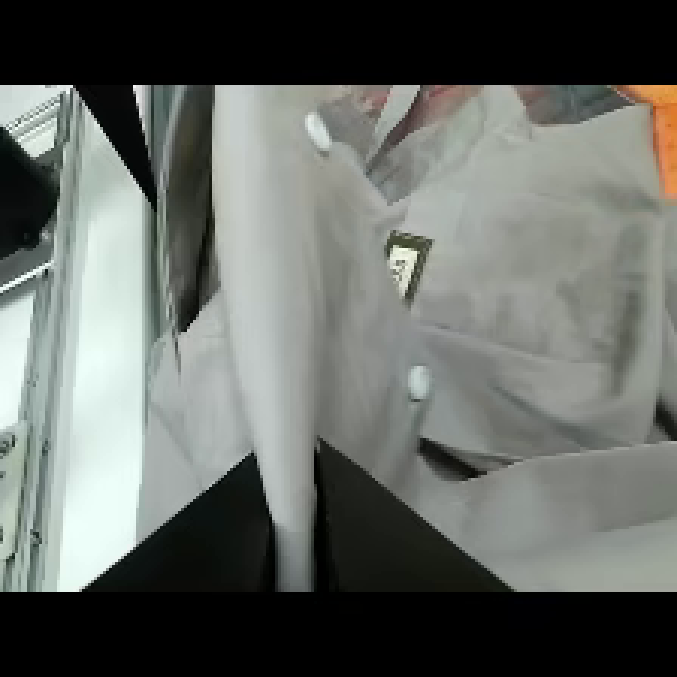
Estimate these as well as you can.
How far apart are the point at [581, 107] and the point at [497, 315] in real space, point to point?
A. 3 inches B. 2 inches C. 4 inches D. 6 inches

D

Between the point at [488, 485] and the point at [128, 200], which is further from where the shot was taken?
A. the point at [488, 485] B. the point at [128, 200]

B

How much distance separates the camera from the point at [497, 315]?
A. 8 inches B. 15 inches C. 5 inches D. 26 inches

B

